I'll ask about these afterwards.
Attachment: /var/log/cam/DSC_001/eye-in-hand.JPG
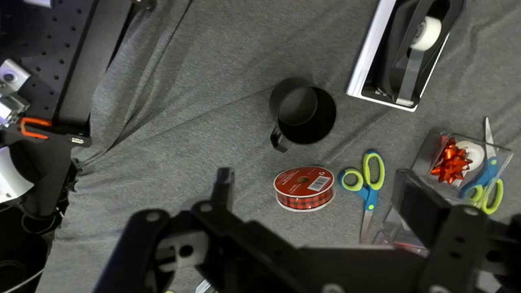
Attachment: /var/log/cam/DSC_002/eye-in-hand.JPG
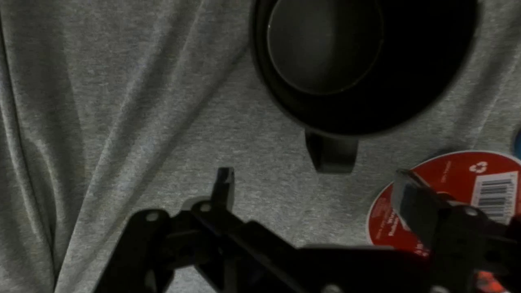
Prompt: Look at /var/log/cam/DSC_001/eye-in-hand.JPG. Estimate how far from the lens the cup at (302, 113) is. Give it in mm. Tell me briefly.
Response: In camera coordinates, the cup at (302, 113) has a depth of 473 millimetres.

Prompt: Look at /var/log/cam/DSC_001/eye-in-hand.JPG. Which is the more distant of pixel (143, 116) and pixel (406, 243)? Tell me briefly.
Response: Comparing how far pixel (143, 116) and pixel (406, 243) are from the camera, the farther is pixel (406, 243).

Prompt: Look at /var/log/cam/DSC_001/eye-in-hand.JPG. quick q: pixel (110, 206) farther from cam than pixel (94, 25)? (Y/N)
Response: Y.

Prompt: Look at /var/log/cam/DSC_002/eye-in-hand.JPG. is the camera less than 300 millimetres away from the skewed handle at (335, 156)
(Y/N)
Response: Y.

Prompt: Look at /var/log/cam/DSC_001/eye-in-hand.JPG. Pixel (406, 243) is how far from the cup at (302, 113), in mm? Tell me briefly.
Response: As the crow flies, the cup at (302, 113) to pixel (406, 243) is 354 millimetres.

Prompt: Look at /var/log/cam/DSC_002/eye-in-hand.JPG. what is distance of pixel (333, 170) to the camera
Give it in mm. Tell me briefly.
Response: From the lens, pixel (333, 170) is about 146 millimetres away.

